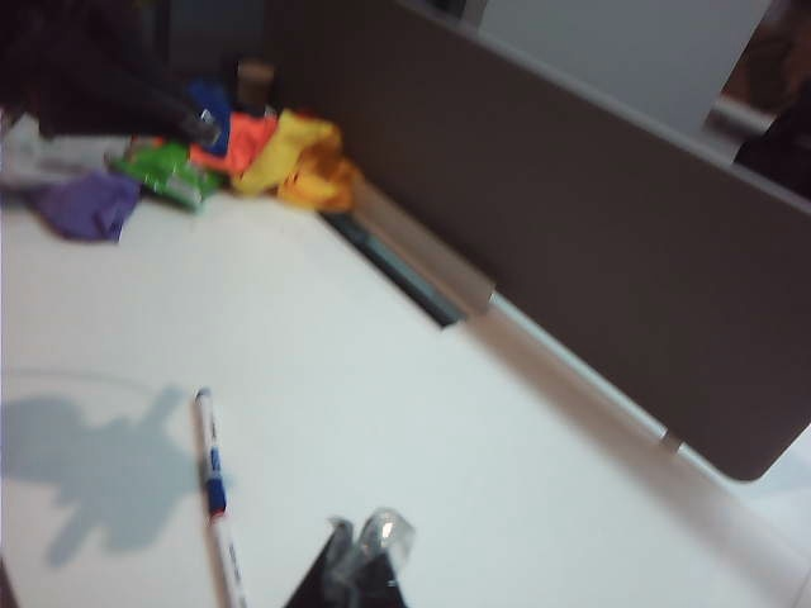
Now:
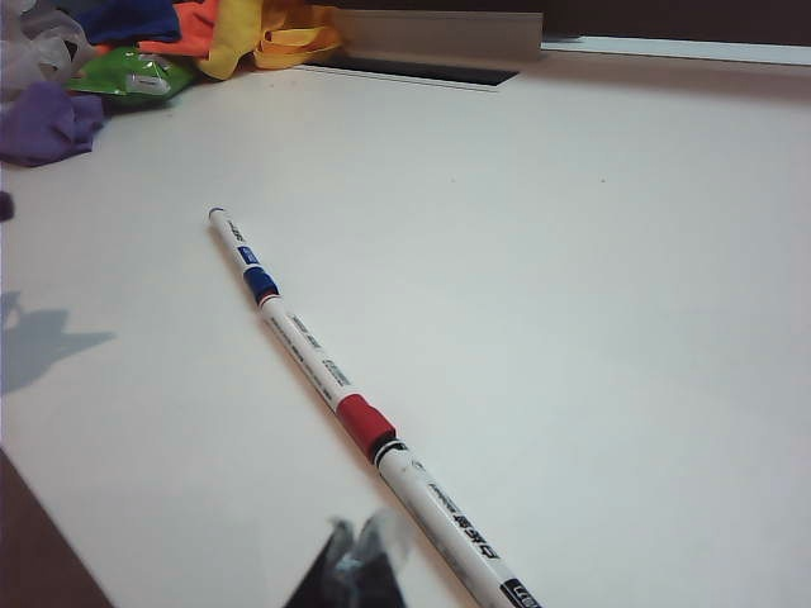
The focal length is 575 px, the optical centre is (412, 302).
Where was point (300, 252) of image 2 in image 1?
[253, 460]
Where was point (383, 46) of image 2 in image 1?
[381, 226]
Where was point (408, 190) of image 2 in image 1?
[345, 423]
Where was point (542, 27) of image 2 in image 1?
[495, 286]
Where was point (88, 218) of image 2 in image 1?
[103, 338]
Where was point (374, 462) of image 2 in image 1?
out of view
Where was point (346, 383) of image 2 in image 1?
out of view
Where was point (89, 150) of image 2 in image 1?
[116, 239]
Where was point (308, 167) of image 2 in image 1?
[283, 358]
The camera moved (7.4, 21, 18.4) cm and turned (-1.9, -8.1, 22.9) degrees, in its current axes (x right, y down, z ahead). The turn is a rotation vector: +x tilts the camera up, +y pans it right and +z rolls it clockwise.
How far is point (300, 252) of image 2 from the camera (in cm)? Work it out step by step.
In image 1: (253, 460)
Lens distortion: small
With the camera's turn undone = (253, 460) rotated by (1.9, 8.1, -22.9) degrees = (404, 469)
Disparity in y = 469 - 252 = 217 px
Pixels from centre = 469 - 302 = 167 px
Depth = (focal length * move down - pixels from centre * move ahead) / disparity = (575 * 21 - 167 * 18.4) / 217 = (12075 - 3072.8) / 217 = 9002.2 / 217 = 41.5 cm
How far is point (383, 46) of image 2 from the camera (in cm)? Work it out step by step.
In image 1: (381, 226)
Lens distortion: small
With the camera's turn undone = (381, 226) rotated by (1.9, 8.1, -22.9) degrees = (429, 209)
Disparity in y = 209 - 46 = 163 px
Pixels from centre = 209 - 302 = -93 px
Depth = (focal length * move down - pixels from centre * move ahead) / disparity = (575 * 21 - (-93) * 18.4) / 163 = (12075 - (-1711.2)) / 163 = 13786.2 / 163 = 84.6 cm
